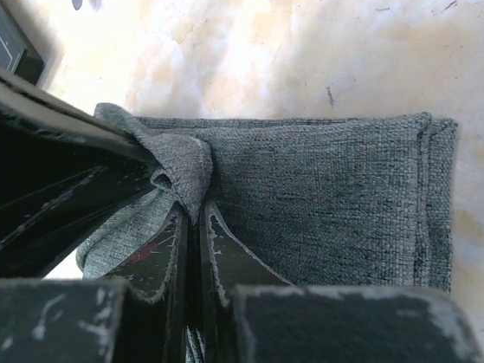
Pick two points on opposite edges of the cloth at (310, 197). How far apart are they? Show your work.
Real size ≈ 10.9 cm
Edges: (151, 192), (450, 202)
Apparent size = √((450 - 151)² + (202 - 192)²) = 299 px
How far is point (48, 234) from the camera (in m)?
0.122
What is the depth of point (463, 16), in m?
0.111
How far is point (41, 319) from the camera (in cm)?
3.1
